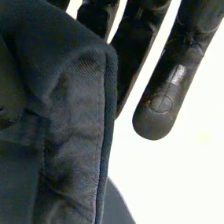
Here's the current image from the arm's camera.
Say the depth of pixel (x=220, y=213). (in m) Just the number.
0.699
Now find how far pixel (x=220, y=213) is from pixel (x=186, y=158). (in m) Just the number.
0.139
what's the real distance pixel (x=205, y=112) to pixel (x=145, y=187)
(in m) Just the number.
0.206
